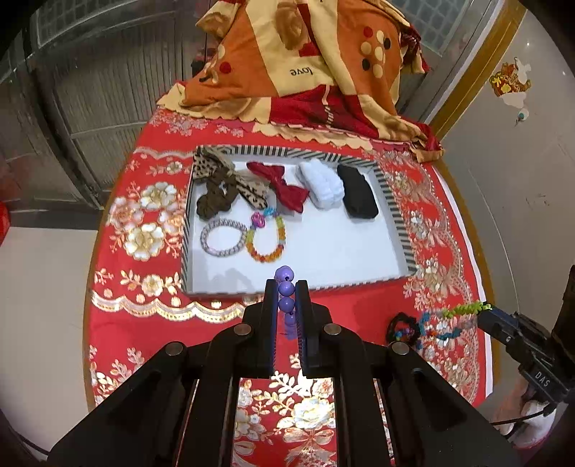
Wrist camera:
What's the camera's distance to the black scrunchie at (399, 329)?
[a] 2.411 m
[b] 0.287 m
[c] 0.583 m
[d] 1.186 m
[b]
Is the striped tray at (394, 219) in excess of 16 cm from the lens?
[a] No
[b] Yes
[b]
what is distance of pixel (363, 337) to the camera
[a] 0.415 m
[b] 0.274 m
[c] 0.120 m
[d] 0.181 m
[b]
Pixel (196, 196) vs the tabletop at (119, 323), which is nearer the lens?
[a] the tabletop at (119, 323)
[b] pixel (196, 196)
[a]
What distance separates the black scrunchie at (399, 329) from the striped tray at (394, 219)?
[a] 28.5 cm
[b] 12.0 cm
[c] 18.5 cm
[c]
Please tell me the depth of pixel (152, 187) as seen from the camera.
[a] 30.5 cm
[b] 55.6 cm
[a]
